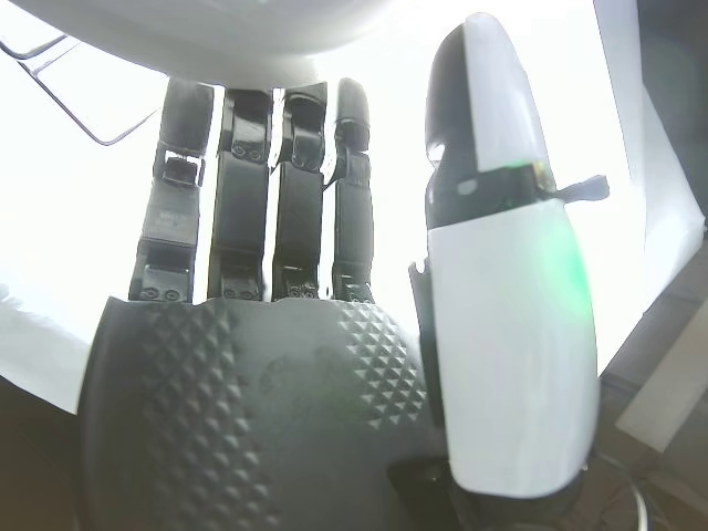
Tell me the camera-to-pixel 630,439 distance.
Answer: 1.27 m
